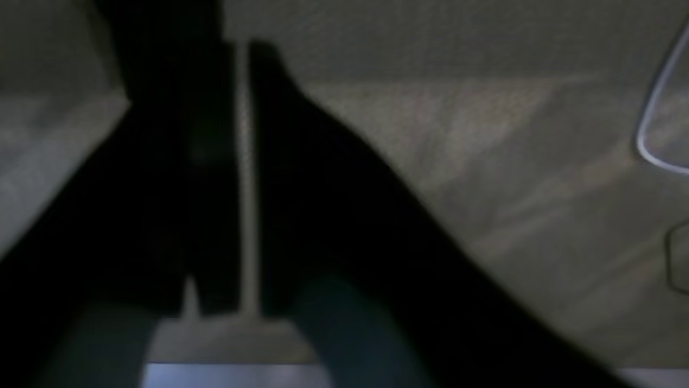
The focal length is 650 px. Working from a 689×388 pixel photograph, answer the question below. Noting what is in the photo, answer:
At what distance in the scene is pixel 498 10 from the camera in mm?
683

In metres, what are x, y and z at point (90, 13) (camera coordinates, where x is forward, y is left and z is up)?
(0.629, 0.262, 0.186)

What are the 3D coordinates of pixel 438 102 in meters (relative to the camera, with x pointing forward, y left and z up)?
(0.764, -0.103, 0.106)

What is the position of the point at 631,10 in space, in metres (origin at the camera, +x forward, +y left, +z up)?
(0.701, -0.286, 0.189)

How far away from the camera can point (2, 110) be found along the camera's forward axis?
0.705 metres

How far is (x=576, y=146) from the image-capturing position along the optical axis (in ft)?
2.751

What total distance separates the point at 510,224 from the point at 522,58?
0.281 m

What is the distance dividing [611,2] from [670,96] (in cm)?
16.3

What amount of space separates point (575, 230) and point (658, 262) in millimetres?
160

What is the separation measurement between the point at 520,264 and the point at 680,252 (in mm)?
220

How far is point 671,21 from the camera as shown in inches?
28.25

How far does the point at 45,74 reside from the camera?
67.6 cm

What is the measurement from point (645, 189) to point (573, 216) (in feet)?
0.303

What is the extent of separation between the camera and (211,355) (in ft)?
3.761

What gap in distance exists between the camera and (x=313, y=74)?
0.716 meters

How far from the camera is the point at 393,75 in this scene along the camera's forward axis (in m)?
0.730

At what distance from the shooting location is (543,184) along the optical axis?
34.82 inches
